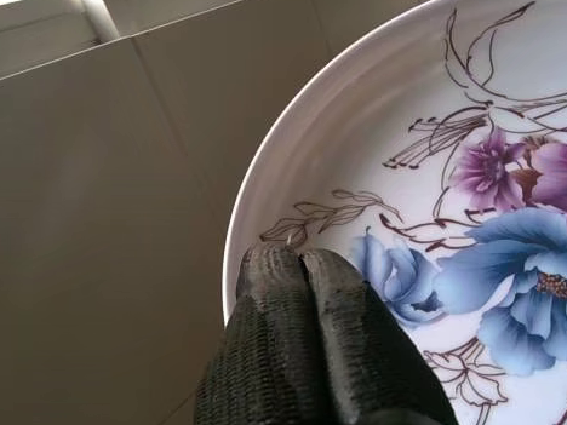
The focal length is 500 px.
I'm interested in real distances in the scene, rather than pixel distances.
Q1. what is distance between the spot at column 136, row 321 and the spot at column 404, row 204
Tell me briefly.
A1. approx 21.0 centimeters

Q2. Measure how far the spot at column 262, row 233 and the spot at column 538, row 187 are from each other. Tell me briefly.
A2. The distance is about 8.7 centimeters.

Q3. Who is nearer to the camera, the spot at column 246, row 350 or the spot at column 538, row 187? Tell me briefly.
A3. The spot at column 246, row 350, I think.

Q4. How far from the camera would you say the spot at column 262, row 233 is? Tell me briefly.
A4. About 16.7 centimeters.

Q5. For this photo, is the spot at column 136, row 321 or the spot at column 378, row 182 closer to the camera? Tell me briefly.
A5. The spot at column 378, row 182 is closer.

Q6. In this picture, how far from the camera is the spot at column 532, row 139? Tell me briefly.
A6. It's 15.1 centimeters away.

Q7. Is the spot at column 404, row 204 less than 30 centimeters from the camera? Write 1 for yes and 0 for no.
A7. 1

